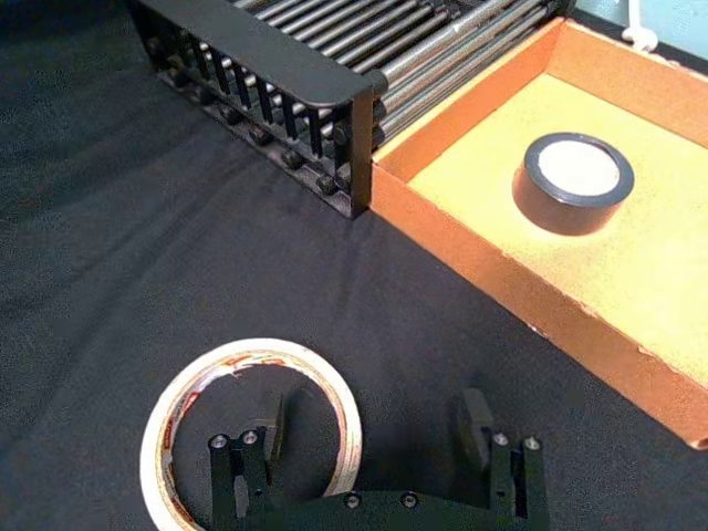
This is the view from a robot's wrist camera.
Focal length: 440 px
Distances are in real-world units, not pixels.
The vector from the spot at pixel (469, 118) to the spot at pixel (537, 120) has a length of 55mm.
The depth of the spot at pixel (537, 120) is 304mm.
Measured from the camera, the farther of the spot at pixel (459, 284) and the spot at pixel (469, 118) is the spot at pixel (469, 118).
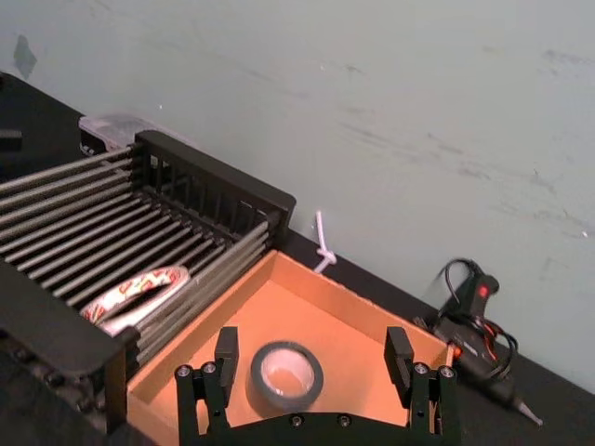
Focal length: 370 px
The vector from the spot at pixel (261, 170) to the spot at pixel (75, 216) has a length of 229mm.
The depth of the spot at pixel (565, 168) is 335mm.
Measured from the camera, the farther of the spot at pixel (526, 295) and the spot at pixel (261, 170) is the spot at pixel (261, 170).
